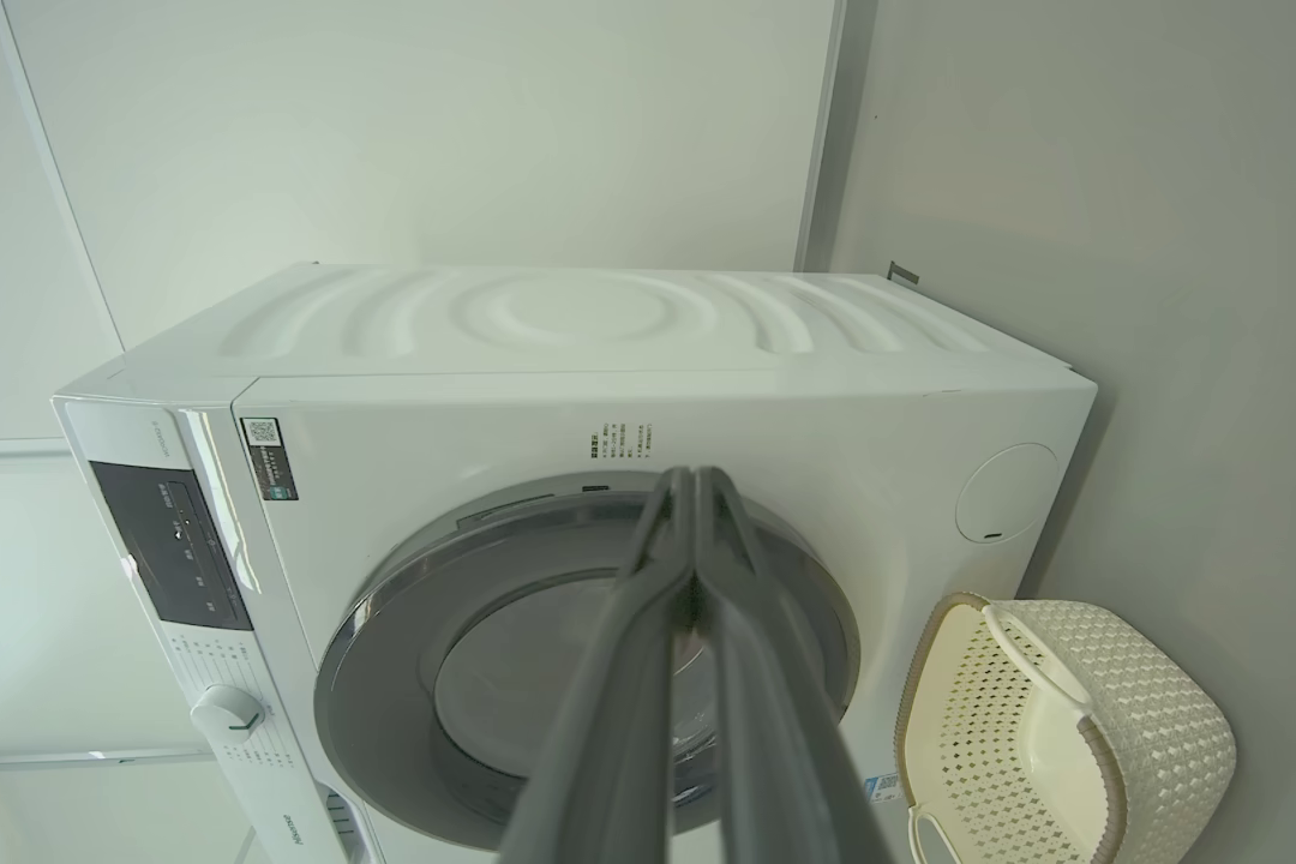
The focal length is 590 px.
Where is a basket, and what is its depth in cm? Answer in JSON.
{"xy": [1038, 742], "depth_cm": 54.6}
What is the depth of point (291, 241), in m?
0.814
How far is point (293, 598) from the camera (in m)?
0.432
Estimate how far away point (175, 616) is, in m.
0.426
